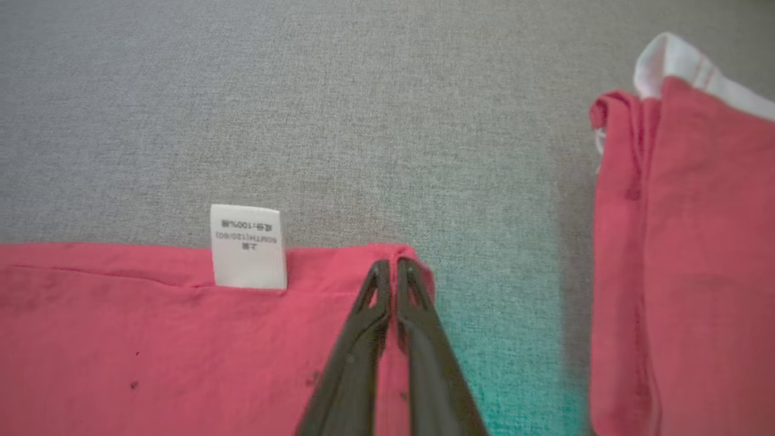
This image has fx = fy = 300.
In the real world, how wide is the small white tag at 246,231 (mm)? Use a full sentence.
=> The span of the small white tag at 246,231 from edge to edge is 27mm.
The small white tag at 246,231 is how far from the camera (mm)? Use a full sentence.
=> The small white tag at 246,231 has a depth from the camera of 107mm.
